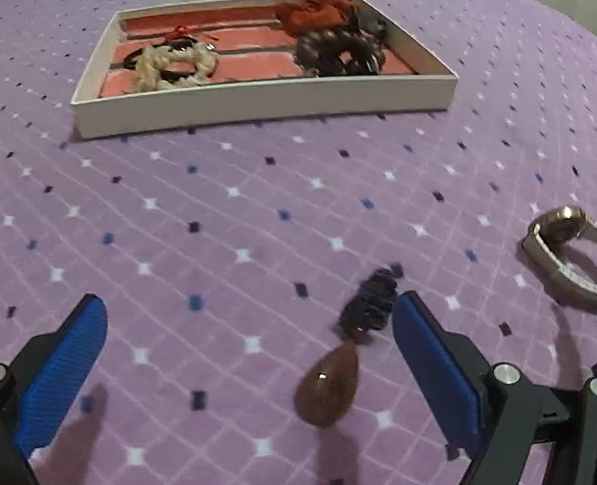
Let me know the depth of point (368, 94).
Approx. 29.5 centimetres

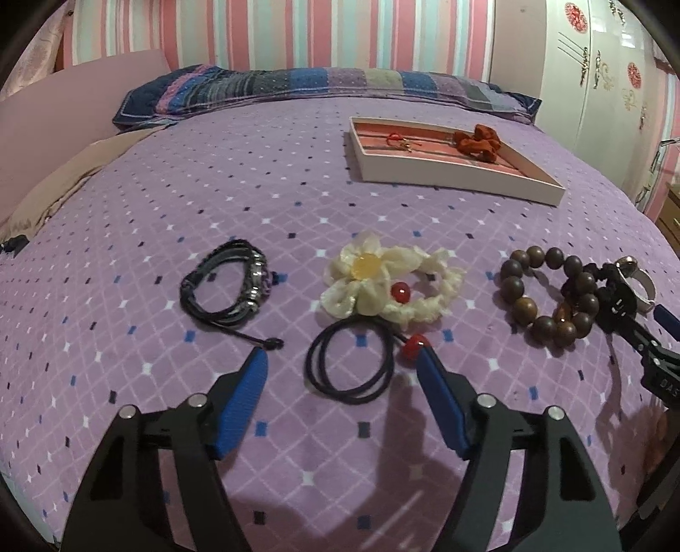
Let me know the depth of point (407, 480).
Approx. 9.5 centimetres

